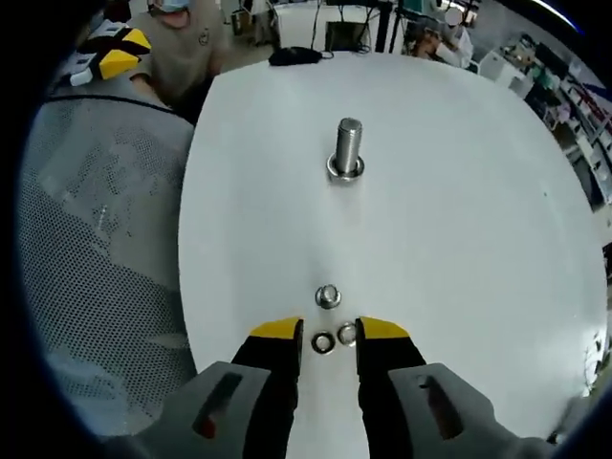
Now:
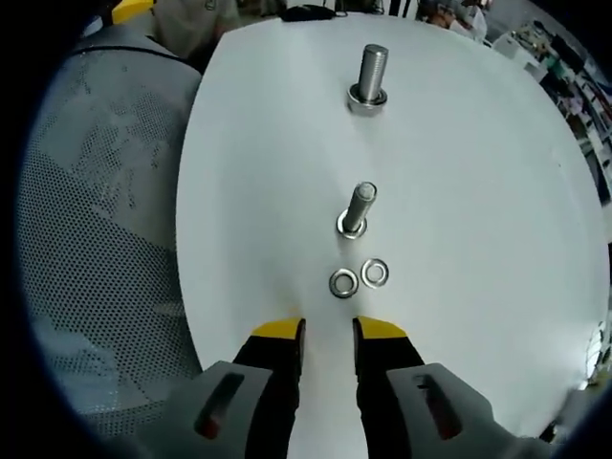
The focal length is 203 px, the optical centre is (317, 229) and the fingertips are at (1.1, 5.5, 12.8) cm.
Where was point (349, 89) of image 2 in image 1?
[328, 161]
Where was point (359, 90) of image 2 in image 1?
[336, 164]
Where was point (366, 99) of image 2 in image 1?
[344, 172]
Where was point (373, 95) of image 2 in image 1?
[350, 167]
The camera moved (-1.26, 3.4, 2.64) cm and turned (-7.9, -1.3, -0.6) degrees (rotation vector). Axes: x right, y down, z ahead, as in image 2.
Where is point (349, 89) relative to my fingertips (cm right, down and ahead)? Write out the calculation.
Match in image 1: (328, 161)
Lens distortion: too large to triangulate
Estimated depth ≈ 15.0 cm
Right of the camera ≈ 2.9 cm
Down from the camera ≈ -12.7 cm
Offset = (right, down, depth) − fingertips = (2.9, -12.7, 15.0) − (1.1, 5.5, 12.8) = (1.8, -18.2, 2.2) cm
If I closed now, would that point be between the fingertips? no
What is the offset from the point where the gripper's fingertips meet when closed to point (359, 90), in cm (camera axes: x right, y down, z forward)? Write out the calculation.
Match in image 1: (336, 164)
Lens distortion: too large to triangulate
Estimated depth ≈ 14.3 cm
Right of the camera ≈ 3.6 cm
Down from the camera ≈ -12.0 cm
Offset = (right, down, depth) − fingertips = (3.6, -12.0, 14.3) − (1.1, 5.5, 12.8) = (2.5, -17.5, 1.5) cm
If I closed now, would that point be between the fingertips? no
